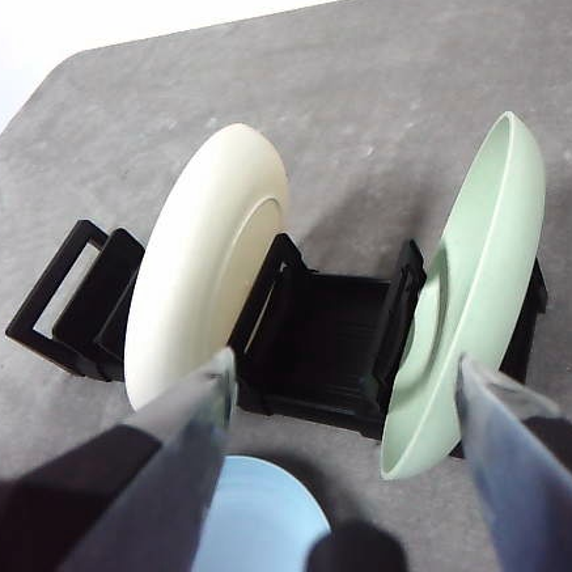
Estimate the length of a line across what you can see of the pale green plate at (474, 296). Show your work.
Real size: about 16.1 cm
Edges: (412, 475), (528, 129)
Apparent size = sqrt((528 - 412)^2 + (475 - 129)^2) = 365 px
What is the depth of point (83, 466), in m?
0.082
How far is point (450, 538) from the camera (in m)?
0.337
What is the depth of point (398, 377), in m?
0.389
